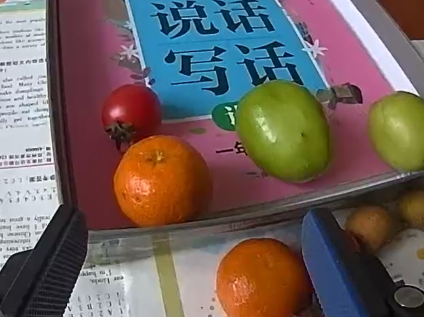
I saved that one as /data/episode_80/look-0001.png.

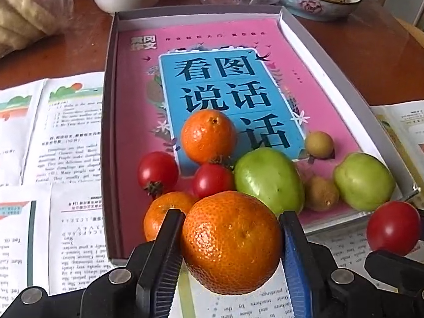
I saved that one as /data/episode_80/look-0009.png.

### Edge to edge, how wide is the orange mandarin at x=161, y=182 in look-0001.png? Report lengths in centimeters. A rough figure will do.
4 cm

